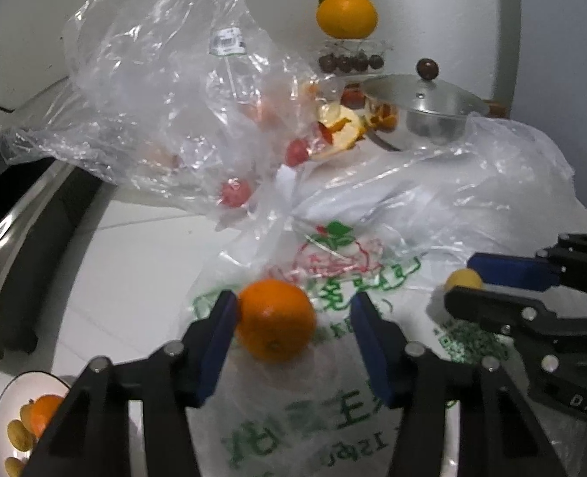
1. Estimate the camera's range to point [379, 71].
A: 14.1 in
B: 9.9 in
A
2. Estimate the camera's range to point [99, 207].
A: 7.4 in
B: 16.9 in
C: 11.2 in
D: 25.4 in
C
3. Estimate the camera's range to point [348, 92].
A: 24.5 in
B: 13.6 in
B
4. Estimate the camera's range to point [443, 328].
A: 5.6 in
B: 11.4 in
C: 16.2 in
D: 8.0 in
A
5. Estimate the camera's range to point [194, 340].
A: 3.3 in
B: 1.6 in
A
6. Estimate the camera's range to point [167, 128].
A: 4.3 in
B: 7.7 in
B
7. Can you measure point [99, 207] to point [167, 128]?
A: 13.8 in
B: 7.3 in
B
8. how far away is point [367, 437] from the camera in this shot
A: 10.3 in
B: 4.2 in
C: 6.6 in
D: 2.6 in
B
